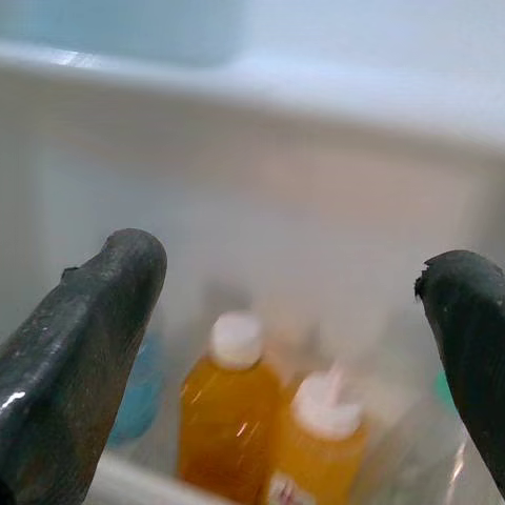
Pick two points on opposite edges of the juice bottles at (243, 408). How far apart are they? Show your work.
Real size ≈ 5.9 cm
Edge pixels: (180, 398), (280, 414)
Apparent size = √((280 - 180)² + (414 - 398)²) = 101 px
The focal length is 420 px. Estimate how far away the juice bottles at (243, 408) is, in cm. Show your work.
Distance from the camera = focal length × real size / apparent size = 420 × 5.9 / 101 = 24.5 cm
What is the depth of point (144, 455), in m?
0.280
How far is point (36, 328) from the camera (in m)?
0.062
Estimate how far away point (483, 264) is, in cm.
8.5
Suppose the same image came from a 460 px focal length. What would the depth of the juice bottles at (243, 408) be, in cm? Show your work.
Distance from the camera = focal length × real size / apparent size = 460 × 5.9 / 101 = 26.9 cm
